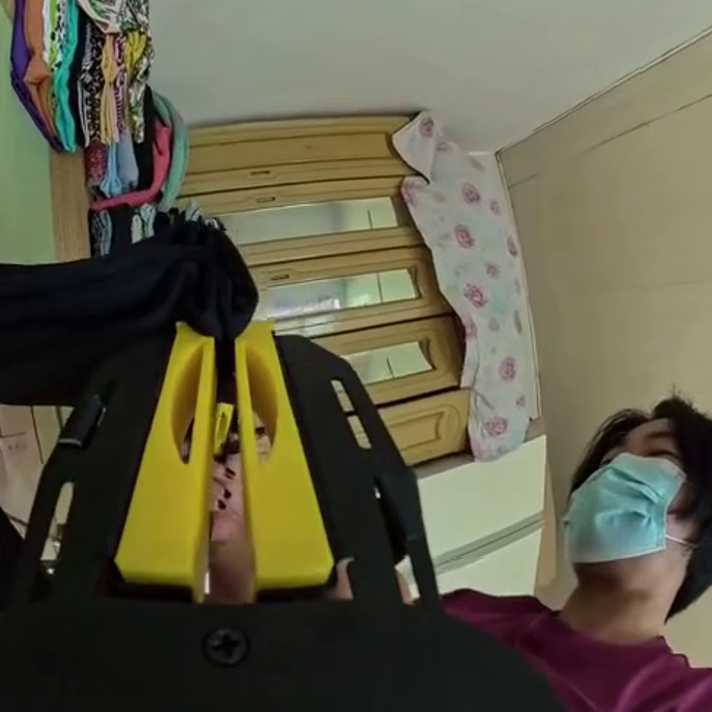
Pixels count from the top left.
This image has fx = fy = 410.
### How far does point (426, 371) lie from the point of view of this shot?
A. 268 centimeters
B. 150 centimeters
A

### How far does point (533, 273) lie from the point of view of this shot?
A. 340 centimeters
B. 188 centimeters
A

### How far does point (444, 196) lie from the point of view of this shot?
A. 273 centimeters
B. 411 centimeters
A

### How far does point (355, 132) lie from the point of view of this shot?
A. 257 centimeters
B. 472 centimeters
A

